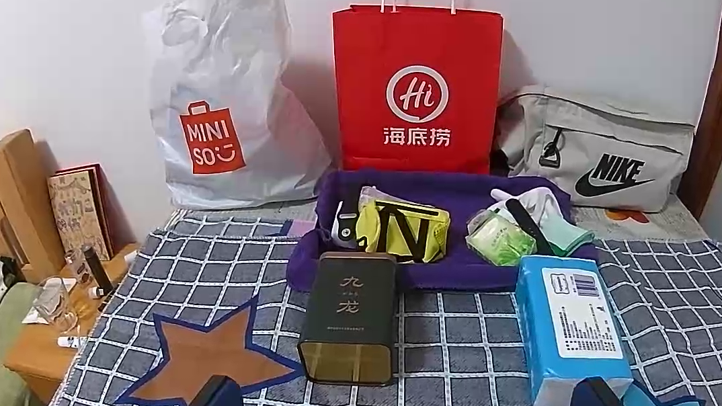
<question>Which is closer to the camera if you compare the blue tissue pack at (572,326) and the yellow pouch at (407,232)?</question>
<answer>the blue tissue pack</answer>
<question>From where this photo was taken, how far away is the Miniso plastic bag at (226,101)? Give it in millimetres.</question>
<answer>446mm</answer>
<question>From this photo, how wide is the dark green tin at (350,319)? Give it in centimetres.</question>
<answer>8.0cm</answer>
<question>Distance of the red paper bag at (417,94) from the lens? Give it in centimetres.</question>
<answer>53.8cm</answer>
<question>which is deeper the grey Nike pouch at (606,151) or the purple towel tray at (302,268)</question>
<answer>the grey Nike pouch</answer>
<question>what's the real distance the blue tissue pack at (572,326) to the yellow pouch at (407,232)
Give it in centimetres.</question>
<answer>22.2cm</answer>
